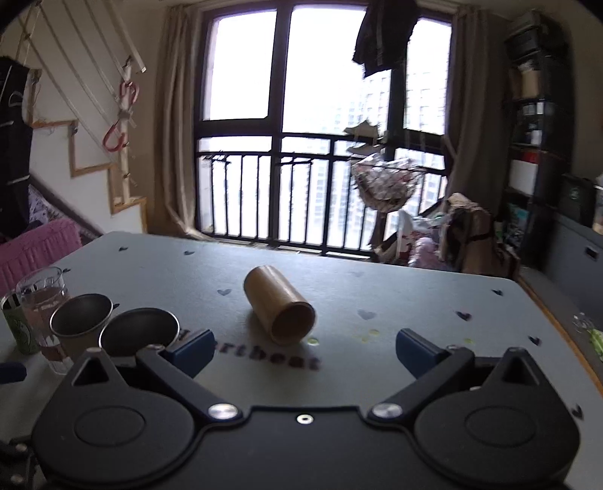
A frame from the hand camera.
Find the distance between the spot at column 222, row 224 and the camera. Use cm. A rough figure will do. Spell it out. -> two hundred seventeen centimetres
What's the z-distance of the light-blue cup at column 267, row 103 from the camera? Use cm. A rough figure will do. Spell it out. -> can't see any light-blue cup
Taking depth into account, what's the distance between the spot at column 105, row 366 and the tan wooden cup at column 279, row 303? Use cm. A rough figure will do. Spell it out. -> twenty-eight centimetres
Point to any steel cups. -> column 109, row 332
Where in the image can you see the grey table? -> column 396, row 294
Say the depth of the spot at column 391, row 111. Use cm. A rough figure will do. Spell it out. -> one hundred sixty-three centimetres
